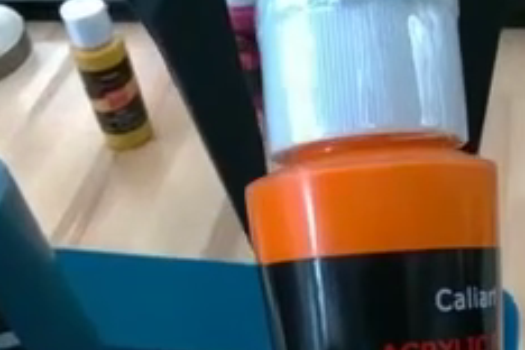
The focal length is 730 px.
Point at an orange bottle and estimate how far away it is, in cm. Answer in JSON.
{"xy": [373, 205], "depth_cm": 8.1}
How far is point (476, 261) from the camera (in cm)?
8.6
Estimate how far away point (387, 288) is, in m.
0.082
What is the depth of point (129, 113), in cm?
48.3
